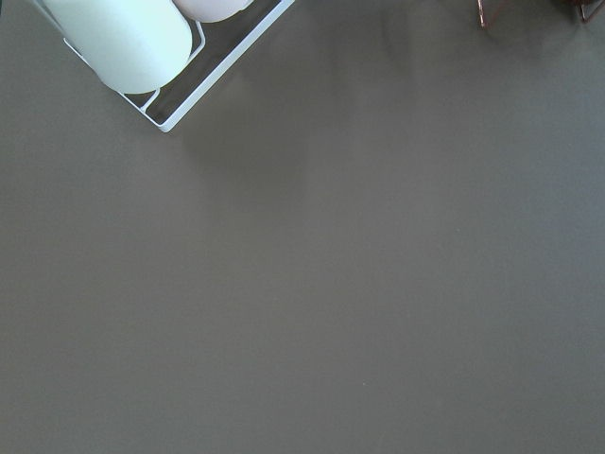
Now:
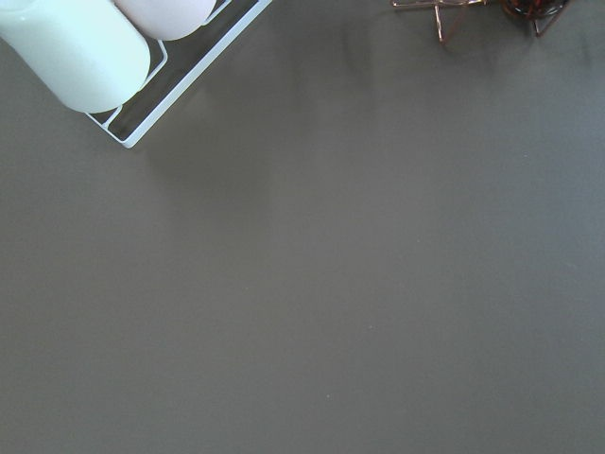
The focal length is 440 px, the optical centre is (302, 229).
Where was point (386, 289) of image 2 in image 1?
[423, 278]
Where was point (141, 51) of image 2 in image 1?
[183, 33]
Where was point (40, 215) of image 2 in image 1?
[78, 197]
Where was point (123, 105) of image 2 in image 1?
[161, 89]
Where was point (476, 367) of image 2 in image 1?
[516, 359]
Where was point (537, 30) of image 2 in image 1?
[583, 16]
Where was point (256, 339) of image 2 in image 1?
[291, 325]
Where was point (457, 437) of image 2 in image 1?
[495, 430]
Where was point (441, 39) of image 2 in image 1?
[483, 24]
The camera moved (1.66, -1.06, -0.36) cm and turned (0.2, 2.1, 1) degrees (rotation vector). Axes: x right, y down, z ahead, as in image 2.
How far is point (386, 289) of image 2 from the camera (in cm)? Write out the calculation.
Same point in image 1: (423, 278)
Lens distortion: small
With the camera's turn undone = (423, 278) rotated by (-0.2, -2.1, -1) degrees = (407, 277)
Parallax in x = 407 - 386 = 21 px
Pixels from centre = 407 - 302 = 105 px
Depth = (focal length · move right - pixels from centre · move ahead) / parallax = (440 · 1.66 - 105 · (-0.36)) / 21 = (730.4 - (-37.8)) / 21 = 768.2 / 21 = 36.6 cm
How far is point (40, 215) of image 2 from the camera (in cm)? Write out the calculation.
Same point in image 1: (78, 197)
Lens distortion: small
With the camera's turn undone = (78, 197) rotated by (-0.2, -2.1, -1) degrees = (57, 202)
Parallax in x = 57 - 40 = 17 px
Pixels from centre = 57 - 302 = -245 px
Depth = (focal length · move right - pixels from centre · move ahead) / parallax = (440 · 1.66 - (-245) · (-0.36)) / 17 = (730.4 - 88.2) / 17 = 642.2 / 17 = 37.8 cm
